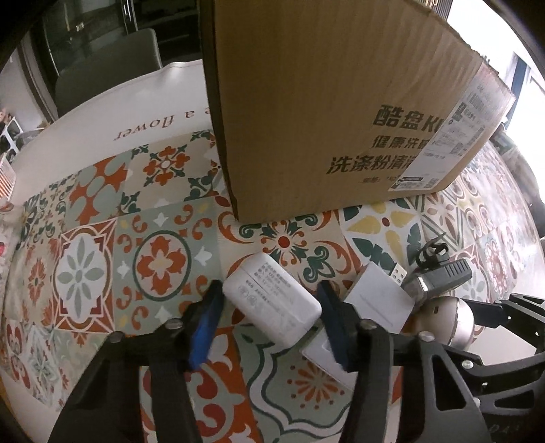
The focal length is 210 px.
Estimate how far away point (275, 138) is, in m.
0.079
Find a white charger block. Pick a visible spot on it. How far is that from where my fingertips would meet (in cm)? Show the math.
Where the fingertips would meet: at (269, 286), depth ≈ 13.1 cm
White charger block: at (260, 288), depth ≈ 8.9 cm
Forward = object depth − fingertip depth = 8.9 − 13.1 = -4.2 cm
Right of the fingertips ≈ -0.4 cm
Down from the fingertips ≈ -1.0 cm
Straight-line distance = √(forward² + right² + down²) = √((-4.2)² + (-0.4)² + (-1.0)²) = 4.3 cm
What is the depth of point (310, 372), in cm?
11.1
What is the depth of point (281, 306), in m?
0.087
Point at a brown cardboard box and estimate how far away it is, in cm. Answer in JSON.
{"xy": [326, 96], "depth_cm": 6.3}
